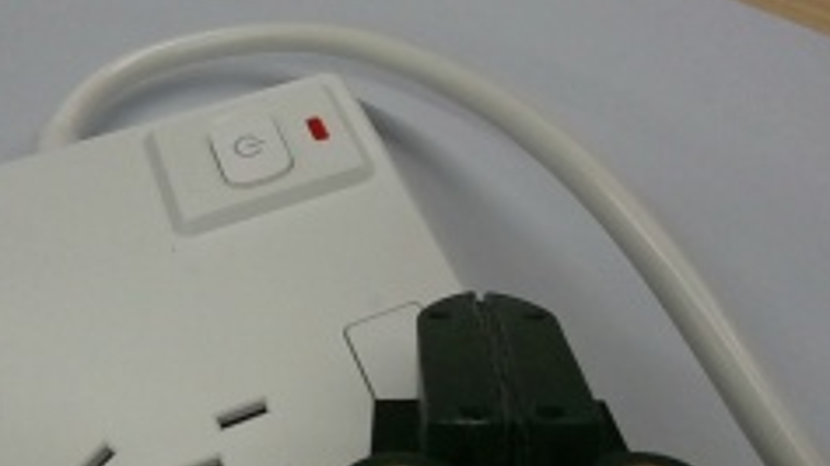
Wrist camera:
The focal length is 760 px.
The square push button @ (253, 159) has a width of 13 millimeters.
From where the picture was taken, the square push button @ (253, 159) is about 143 millimeters away.
Between the power strip @ (190, 268) and the square push button @ (253, 159), the distance is 25 millimeters.
